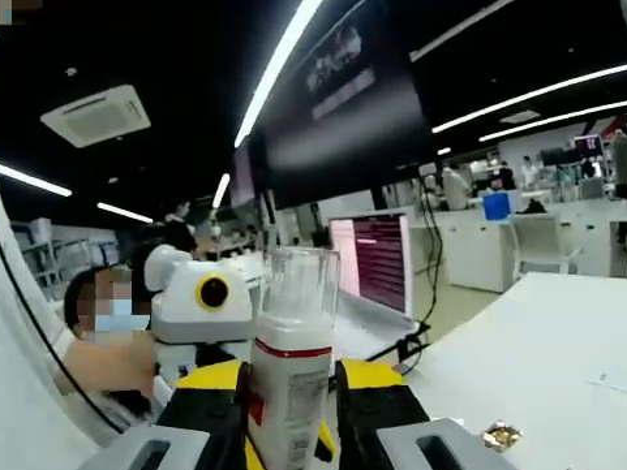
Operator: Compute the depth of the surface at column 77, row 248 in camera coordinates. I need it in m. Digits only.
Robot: 3.92
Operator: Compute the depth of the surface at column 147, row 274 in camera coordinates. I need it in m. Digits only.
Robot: 0.19
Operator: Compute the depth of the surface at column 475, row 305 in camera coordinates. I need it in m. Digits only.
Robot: 2.29
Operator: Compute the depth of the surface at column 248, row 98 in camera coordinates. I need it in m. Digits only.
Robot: 2.76
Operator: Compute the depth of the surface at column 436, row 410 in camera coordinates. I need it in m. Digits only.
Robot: 0.42
